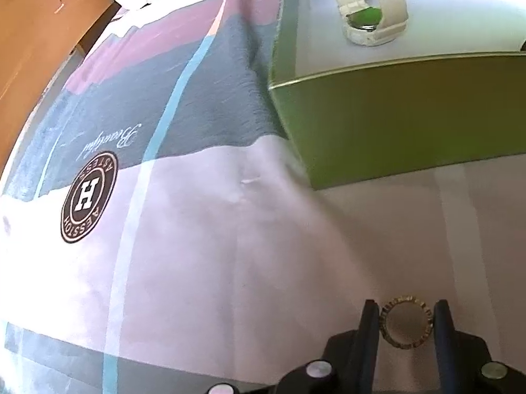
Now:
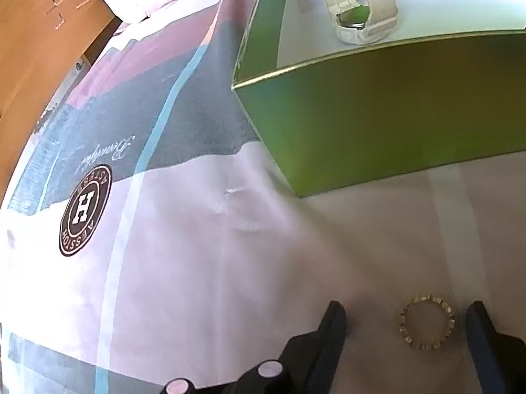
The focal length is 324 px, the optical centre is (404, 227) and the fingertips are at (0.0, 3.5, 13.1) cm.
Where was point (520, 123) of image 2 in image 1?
[520, 131]
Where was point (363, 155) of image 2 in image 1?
[379, 154]
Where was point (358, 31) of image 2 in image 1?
[368, 33]
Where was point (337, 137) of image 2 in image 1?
[359, 136]
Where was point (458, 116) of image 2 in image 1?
[467, 122]
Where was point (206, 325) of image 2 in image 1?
[224, 312]
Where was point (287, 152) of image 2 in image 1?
[312, 148]
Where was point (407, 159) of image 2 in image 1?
[418, 159]
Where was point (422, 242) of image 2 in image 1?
[429, 238]
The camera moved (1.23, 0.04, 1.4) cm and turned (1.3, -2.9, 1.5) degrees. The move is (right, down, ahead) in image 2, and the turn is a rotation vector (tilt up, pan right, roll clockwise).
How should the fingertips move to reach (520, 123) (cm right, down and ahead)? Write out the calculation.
Same point in image 1: (520, 131)
Lens distortion: large, but it has little effect on this depth
Without the rotation = (520, 131) rotated by (-1.3, 2.9, -1.5) degrees = (536, 134)
Parallax in x = 536 - 520 = 16 px
Pixels from centre = 536 - 404 = 132 px
Depth = (focal length * move right - pixels from centre * move ahead) / parallax = (324 * 1.23 - 132 * 1.4) / 16 = (398.52 - 184.8) / 16 = 213.72 / 16 = 13.4 cm
Right of the camera: about 5.3 cm
Down from the camera: about -4.7 cm
Offset = (right, down, depth) - fingertips = (5.3, -4.7, 13.4) - (0.0, 3.5, 13.1) = (5.3, -8.2, 0.3) cm
Between the fingers? no
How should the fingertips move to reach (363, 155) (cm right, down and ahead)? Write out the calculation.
Same point in image 1: (379, 154)
Lens distortion: small
Without the rotation = (379, 154) rotated by (-1.3, 2.9, -1.5) degrees = (394, 162)
Parallax in x = 394 - 363 = 31 px
Pixels from centre = 394 - 404 = -10 px
Depth = (focal length * move right - pixels from centre * move ahead) / parallax = (324 * 1.23 - (-10) * 1.4) / 31 = (398.52 - (-14)) / 31 = 412.52 / 31 = 13.3 cm
Right of the camera = (x - centre x) * depth / focal length = (363 - 404) * 13.3 / 324 = -1.7 cm
Down from the camera = (y - centre y) * depth / focal length = (155 - 227) * 13.3 / 324 = -3.0 cm
Offset = (right, down, depth) - fingertips = (-1.7, -3.0, 13.3) - (0.0, 3.5, 13.1) = (-1.7, -6.5, 0.2) cm
Between the fingers? no
